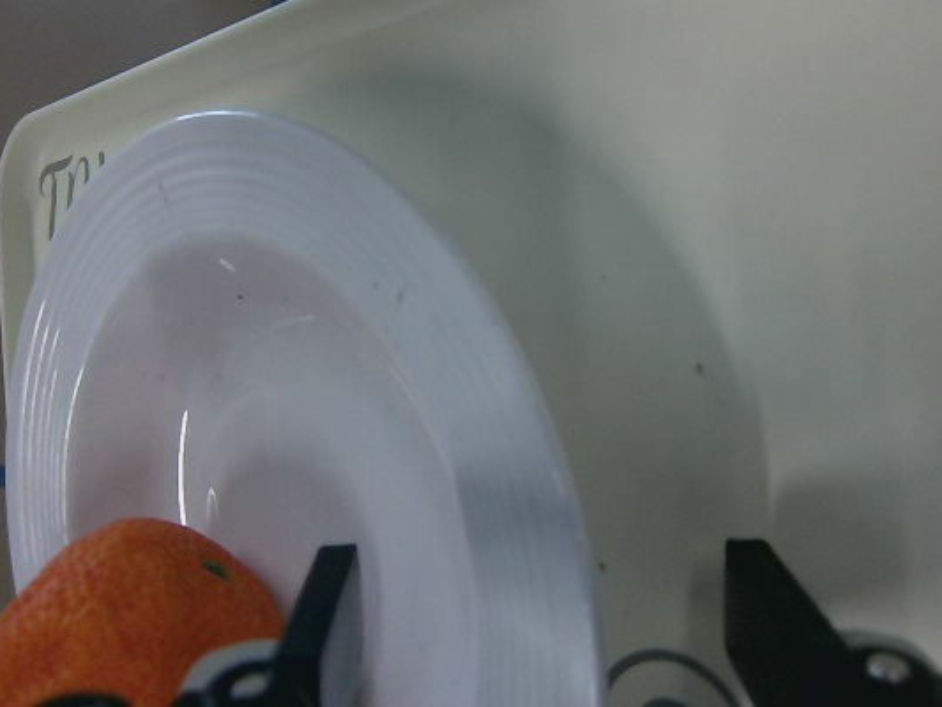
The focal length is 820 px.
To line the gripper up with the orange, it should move 9.1 centimetres left and 1.7 centimetres down.
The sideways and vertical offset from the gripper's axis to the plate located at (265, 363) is 7.2 centimetres left and 3.0 centimetres up.
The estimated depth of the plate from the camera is 22.8 centimetres.
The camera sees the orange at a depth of 19.1 centimetres.
